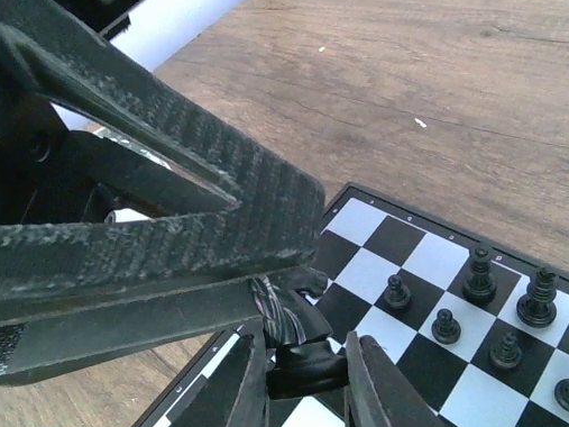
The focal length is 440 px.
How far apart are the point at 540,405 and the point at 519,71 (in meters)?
0.297

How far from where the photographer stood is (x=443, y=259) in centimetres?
27.6

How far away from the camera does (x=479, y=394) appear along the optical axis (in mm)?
222

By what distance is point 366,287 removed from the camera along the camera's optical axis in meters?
0.280

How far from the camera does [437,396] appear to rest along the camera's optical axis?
22.8 cm

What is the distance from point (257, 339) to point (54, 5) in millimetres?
73

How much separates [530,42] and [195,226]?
0.452 metres

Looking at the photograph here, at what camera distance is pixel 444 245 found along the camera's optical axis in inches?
11.08

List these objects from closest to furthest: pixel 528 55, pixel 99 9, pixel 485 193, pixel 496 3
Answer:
pixel 99 9, pixel 485 193, pixel 528 55, pixel 496 3

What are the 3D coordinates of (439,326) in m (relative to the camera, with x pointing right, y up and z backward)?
(0.086, -0.062, -0.240)

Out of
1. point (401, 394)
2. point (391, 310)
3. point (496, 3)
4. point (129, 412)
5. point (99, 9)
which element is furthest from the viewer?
point (496, 3)

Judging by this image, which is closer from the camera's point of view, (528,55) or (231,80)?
(528,55)

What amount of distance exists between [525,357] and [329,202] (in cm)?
16.5

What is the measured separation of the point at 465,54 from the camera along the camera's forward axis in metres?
0.424

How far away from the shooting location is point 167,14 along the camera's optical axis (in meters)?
0.656

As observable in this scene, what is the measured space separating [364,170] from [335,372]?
0.952ft

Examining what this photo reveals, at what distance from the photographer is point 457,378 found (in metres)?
0.230

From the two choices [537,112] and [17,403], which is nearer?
[17,403]

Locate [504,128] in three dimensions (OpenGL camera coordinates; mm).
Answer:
(180, 69, -350)

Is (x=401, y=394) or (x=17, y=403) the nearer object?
(x=401, y=394)

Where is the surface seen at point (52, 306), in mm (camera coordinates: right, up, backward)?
(-34, -14, -66)

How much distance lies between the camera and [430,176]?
342 mm

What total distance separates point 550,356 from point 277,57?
424 mm
